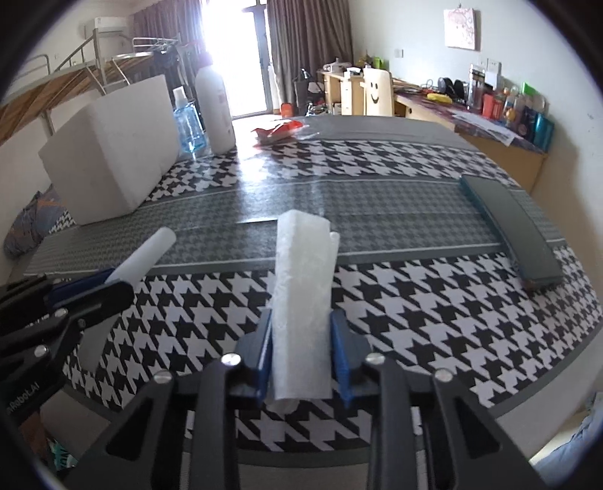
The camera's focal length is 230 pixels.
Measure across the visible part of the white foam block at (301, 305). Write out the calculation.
True size ≈ 3.0 cm
Endpoints: (271, 304), (330, 307)
Size in pixels = √((330 - 271)² + (307 - 304)²) = 59 px
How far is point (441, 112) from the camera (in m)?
0.53
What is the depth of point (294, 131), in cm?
32.4
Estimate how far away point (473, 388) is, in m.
0.09
